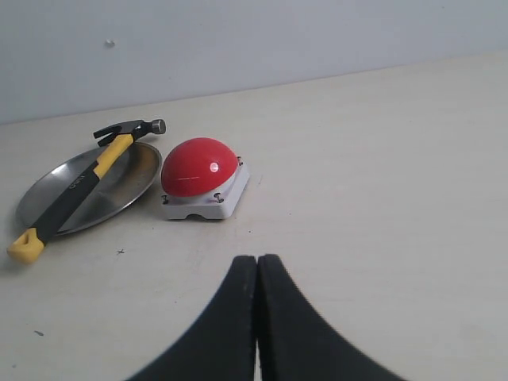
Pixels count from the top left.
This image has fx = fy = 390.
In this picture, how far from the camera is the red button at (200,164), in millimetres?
Estimated at 435 millimetres.
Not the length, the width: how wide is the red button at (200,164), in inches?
3.5 inches, roughly.
